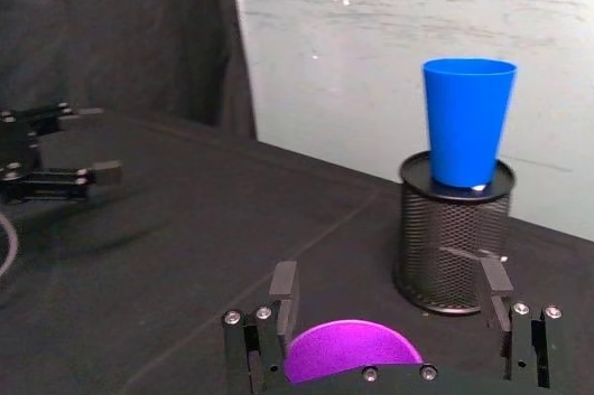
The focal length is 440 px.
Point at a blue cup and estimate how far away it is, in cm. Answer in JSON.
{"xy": [466, 87], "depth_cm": 28.0}
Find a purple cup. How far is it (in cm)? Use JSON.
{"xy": [340, 345], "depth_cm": 20.8}
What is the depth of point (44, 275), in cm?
37.0
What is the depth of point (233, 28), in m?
1.015
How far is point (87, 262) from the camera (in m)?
0.387
